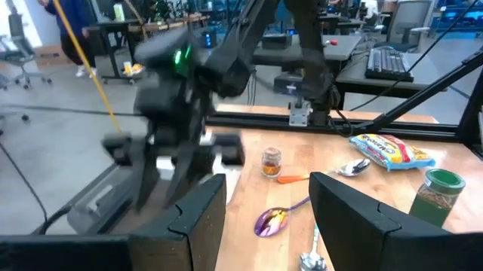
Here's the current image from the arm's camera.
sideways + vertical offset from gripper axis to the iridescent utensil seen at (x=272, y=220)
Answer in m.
0.038m to the right, 0.216m down
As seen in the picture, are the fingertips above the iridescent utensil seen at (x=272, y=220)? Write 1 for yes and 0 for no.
1
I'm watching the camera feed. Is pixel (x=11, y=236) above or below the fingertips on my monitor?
below
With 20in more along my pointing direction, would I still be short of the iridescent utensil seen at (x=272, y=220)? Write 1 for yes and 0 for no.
0
